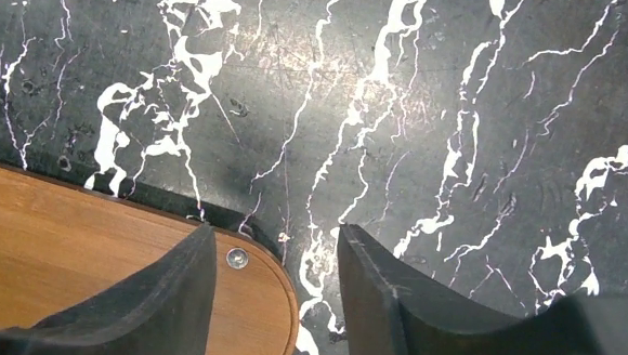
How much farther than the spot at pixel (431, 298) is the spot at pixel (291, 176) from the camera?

18.8 cm

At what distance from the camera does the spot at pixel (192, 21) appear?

25.4 cm

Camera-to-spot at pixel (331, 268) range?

28.7 cm

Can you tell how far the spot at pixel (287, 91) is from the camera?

26.7 cm

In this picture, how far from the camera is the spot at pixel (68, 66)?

24.9 cm

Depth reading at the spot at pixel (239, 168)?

27.0 cm

